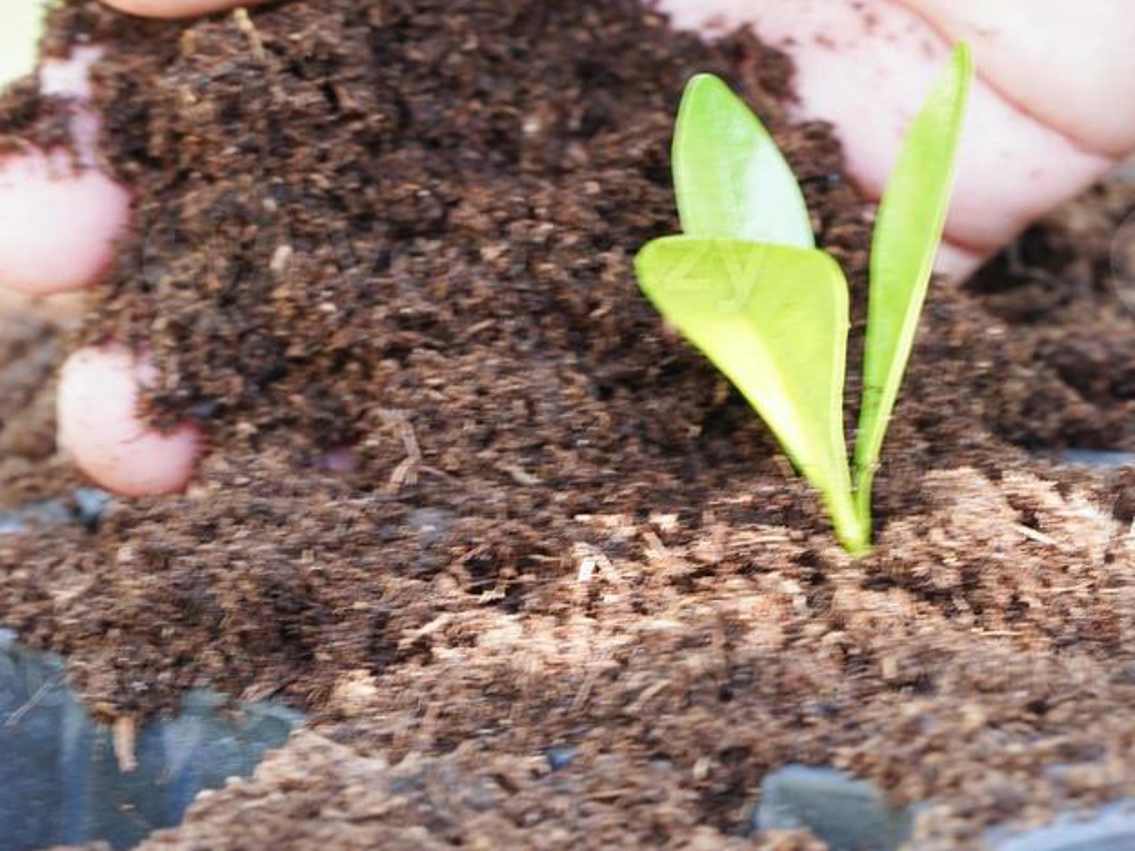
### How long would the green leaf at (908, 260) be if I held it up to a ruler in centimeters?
Maybe 4.1 cm.

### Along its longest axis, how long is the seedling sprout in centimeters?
I make the seedling sprout about 4.2 cm.

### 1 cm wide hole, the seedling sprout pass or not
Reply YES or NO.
NO

